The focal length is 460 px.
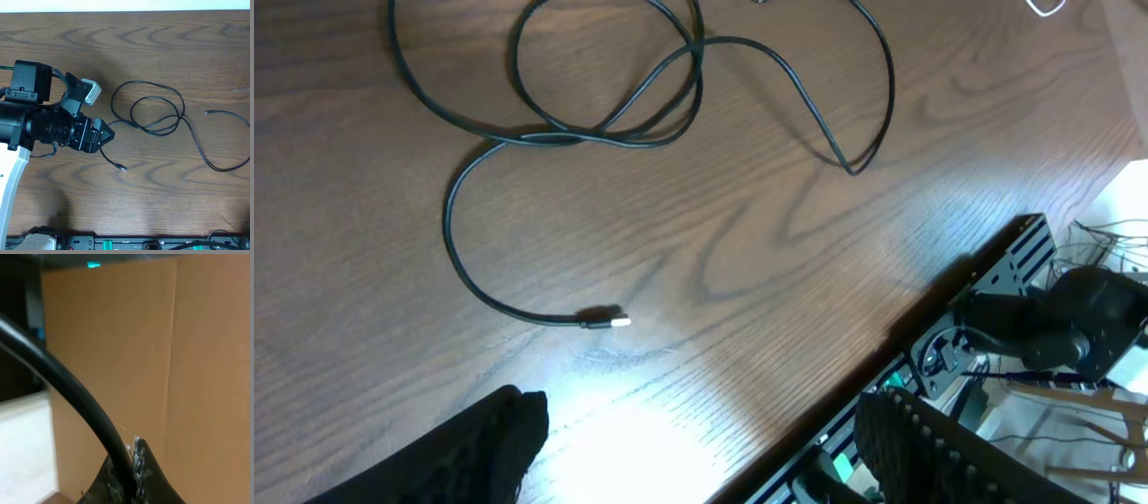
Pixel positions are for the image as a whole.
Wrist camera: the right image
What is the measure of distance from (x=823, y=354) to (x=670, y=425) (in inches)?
6.42

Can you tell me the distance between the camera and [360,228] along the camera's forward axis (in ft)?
0.898

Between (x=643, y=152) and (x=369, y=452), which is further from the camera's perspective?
(x=643, y=152)

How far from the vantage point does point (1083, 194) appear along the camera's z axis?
0.658 m

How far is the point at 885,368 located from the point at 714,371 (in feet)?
0.598

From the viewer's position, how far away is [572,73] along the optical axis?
333 mm

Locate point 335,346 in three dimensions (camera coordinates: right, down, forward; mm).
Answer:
(-219, 56, 267)

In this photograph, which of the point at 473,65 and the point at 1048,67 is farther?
the point at 1048,67

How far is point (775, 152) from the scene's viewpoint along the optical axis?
0.413 m

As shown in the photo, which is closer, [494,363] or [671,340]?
[494,363]

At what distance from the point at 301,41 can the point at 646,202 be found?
22.9 cm

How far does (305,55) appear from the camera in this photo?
0.265 m

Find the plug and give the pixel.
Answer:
(608, 323)

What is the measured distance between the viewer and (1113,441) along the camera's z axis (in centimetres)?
195.2

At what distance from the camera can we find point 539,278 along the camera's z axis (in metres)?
0.320

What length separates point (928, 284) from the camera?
1.646 ft

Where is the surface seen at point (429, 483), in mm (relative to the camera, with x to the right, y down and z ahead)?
(-38, 32, 63)

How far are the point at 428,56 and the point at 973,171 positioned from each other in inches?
22.17
